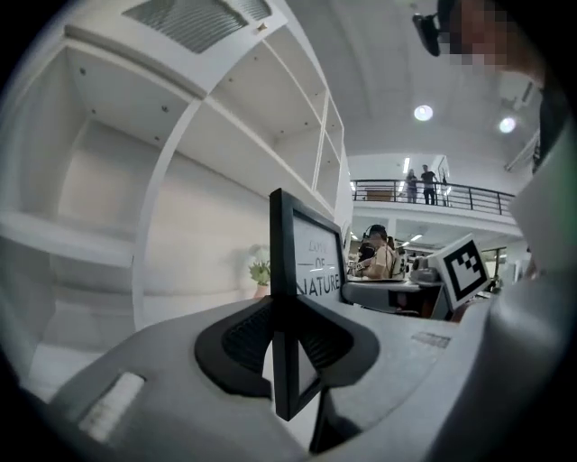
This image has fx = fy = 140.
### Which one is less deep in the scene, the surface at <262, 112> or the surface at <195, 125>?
The surface at <195, 125>

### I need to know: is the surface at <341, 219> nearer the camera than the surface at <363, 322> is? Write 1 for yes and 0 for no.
0

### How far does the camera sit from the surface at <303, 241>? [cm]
13.1 centimeters

